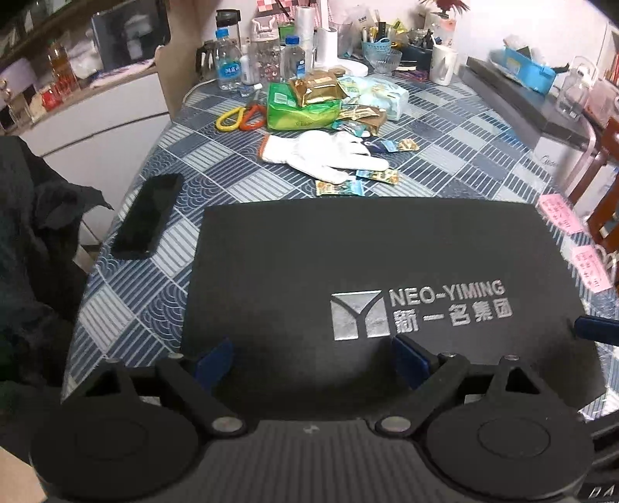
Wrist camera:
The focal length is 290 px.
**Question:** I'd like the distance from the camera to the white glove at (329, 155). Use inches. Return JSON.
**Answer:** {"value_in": 16.8}

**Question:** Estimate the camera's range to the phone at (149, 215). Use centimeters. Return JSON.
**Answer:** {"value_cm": 36.7}

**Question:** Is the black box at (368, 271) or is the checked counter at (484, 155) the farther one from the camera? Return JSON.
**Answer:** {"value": "checked counter"}

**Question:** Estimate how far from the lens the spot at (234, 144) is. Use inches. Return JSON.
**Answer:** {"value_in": 18.6}

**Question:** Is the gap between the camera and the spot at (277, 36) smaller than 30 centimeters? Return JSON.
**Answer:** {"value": false}

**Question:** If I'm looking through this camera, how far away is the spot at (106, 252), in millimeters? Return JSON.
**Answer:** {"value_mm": 347}

